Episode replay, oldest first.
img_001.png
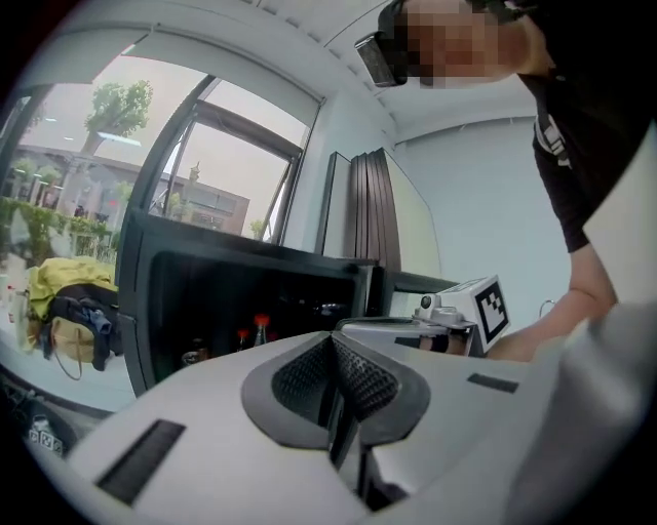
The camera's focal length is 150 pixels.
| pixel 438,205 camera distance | 1260 mm |
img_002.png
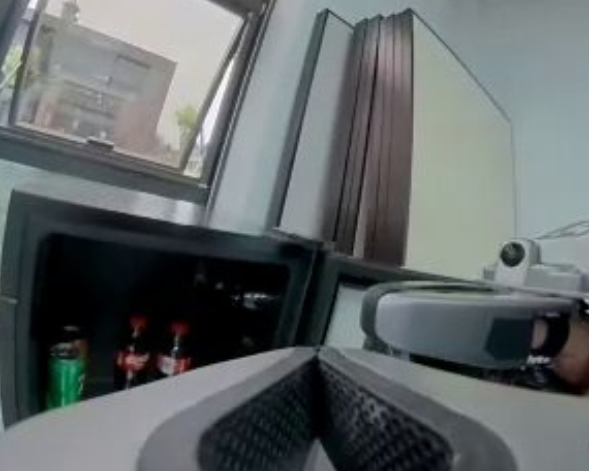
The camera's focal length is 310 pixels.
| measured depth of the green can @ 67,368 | 416 mm |
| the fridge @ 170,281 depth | 596 mm |
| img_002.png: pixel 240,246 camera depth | 397 mm |
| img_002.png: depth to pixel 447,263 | 847 mm |
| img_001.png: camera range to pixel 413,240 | 771 mm |
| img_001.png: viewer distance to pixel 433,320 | 152 mm |
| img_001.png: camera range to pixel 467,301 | 127 mm |
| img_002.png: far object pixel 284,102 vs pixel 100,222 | pixel 284,102 |
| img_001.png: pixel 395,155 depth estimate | 1617 mm |
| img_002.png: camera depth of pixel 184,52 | 1120 mm |
